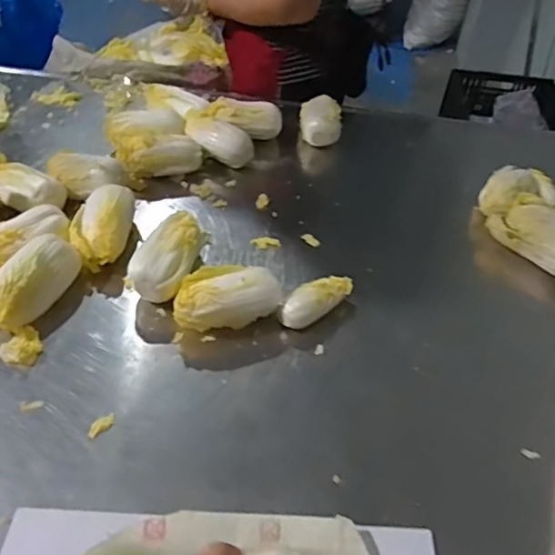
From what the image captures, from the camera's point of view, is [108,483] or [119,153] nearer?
[108,483]

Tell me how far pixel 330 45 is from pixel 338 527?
104.6 cm

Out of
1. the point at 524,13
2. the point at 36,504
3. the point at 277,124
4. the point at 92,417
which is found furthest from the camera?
the point at 524,13

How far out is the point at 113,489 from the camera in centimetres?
61.2

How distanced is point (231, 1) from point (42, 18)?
659mm

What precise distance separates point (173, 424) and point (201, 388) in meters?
0.056

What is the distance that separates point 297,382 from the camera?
2.298 feet

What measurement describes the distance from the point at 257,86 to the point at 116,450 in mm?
810

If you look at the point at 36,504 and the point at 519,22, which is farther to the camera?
the point at 519,22

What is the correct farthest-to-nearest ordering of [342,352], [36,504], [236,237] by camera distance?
[236,237], [342,352], [36,504]

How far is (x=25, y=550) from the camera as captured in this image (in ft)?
1.770

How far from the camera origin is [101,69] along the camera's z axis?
3.823 ft

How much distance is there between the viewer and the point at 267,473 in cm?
62.6

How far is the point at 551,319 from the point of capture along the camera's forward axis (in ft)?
2.564

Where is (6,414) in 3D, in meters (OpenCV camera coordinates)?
(-0.317, 0.160, 0.648)

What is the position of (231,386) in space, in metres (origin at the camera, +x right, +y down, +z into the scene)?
(-0.058, 0.137, 0.696)

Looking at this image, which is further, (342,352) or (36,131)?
(36,131)

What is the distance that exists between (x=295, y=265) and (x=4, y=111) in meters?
0.684

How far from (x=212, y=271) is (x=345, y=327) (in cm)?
20.0

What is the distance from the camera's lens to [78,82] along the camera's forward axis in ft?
3.860

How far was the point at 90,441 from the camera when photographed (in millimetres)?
632

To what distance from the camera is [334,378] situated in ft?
2.299

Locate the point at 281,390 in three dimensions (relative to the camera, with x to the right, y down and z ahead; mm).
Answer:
(5, 142, 694)
